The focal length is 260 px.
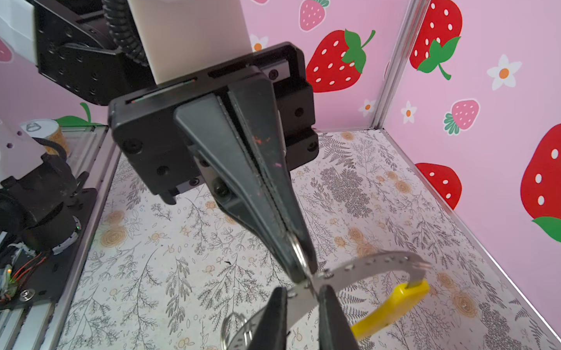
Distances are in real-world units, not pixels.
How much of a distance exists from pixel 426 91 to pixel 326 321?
2.406 feet

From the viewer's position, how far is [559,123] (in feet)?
1.284

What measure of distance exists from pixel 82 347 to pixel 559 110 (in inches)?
30.63

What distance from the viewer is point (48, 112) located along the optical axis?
64.7cm

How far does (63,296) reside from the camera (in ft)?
1.353

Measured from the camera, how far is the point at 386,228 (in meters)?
0.539

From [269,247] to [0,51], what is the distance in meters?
0.754

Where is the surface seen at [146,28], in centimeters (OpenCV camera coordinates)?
(-5.9, -6.1, 11.8)

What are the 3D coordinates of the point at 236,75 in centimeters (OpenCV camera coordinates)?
(-2.2, -4.7, 13.0)

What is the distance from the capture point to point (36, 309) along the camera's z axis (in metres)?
0.402

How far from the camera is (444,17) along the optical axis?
576 mm

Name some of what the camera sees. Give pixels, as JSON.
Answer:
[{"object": "raised keyring", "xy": [373, 263]}]

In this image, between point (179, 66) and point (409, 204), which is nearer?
point (179, 66)

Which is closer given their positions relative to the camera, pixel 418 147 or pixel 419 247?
pixel 419 247

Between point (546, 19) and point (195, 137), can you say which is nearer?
point (195, 137)

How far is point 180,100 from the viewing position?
12.2 centimetres

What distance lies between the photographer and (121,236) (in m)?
0.487

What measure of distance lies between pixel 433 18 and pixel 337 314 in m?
0.764
